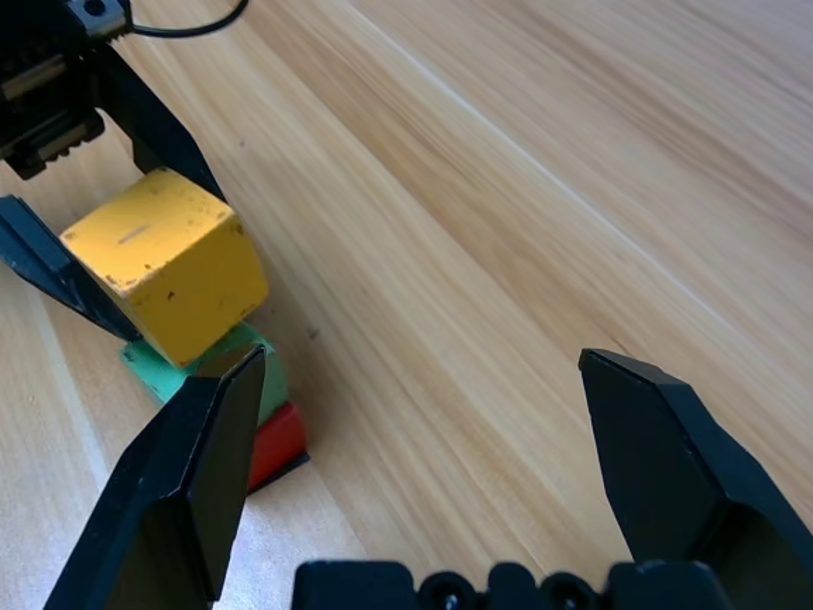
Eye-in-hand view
If the arm swaps the places of the green block at (155,373) and the red block at (281,437), which way does the green block at (155,373) travel in the image, left or right? Answer in JSON. Answer: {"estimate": "right"}
Which side of the red block at (281,437), right or left in the camera view, faces away from the green block at (155,373)? Answer in JSON. Answer: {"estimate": "right"}
Should the camera swing left or right to bring the yellow block at (168,250) toward the centre of the view? Answer in JSON. Answer: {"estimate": "left"}
If the image is split into two equal columns numbered 0 and 1 from the left, which holds the yellow block at (168,250), column 1 or column 0? Answer in JSON. Answer: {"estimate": "column 0"}
